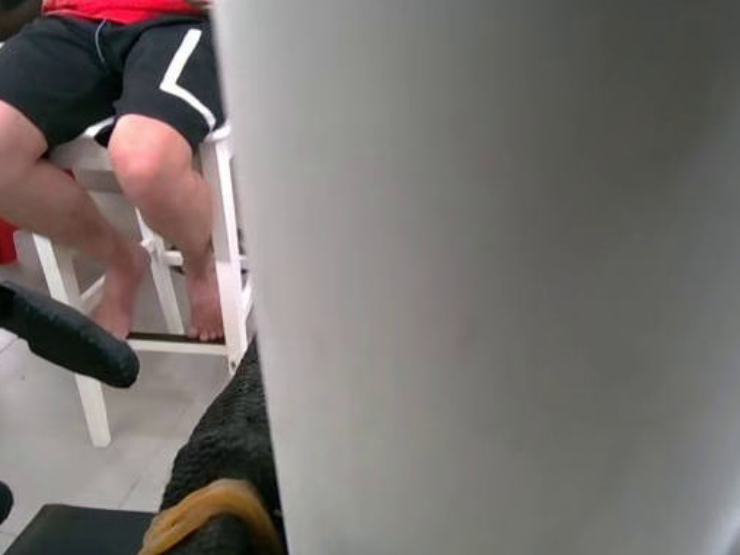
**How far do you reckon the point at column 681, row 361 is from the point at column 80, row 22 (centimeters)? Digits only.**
105.8

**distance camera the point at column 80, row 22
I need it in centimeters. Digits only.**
90.8

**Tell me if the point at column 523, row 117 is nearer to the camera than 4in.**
Yes

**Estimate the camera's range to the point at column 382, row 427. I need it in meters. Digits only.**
0.056

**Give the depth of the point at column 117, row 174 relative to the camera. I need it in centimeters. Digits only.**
87.0

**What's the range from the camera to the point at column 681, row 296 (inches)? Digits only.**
1.9

